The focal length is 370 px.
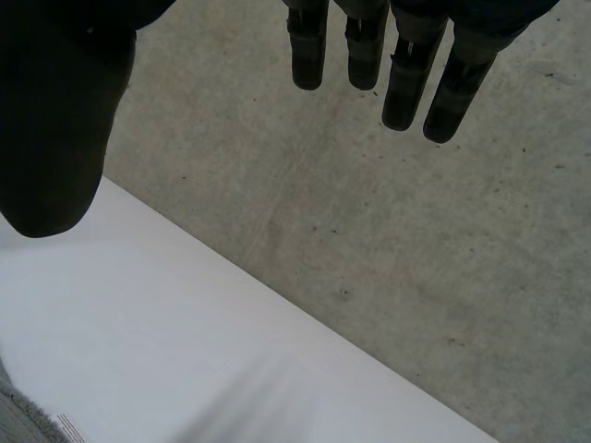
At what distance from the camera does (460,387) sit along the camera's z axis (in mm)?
632

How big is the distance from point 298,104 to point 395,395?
54.3 centimetres

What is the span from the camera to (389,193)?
2.156ft

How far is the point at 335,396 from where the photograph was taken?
1.641ft

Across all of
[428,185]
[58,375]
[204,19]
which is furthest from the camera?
[204,19]

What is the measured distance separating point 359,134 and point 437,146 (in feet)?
0.449

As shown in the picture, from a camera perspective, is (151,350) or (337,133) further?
(337,133)

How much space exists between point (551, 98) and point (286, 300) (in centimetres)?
57.1

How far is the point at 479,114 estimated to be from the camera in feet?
1.985

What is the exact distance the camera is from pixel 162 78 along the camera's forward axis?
2.623 ft

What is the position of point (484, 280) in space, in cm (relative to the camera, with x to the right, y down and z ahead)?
(32.6, 10.5, 61.3)

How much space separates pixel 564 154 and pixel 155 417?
0.669 m

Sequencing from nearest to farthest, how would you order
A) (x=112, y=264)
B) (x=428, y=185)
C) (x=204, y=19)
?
(x=112, y=264), (x=428, y=185), (x=204, y=19)

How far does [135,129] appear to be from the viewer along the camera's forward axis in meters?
0.828

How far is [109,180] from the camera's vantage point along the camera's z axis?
852mm

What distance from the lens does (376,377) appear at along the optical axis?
61.1cm

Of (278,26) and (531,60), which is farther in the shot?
(278,26)

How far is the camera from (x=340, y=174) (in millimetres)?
684

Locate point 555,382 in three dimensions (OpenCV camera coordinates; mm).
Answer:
(428, 267, 586)

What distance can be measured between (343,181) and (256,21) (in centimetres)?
36.7

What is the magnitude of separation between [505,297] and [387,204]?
0.249 m

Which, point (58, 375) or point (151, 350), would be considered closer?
point (58, 375)

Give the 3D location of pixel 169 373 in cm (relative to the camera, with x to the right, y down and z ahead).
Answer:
(-13.4, 16.9, 39.5)
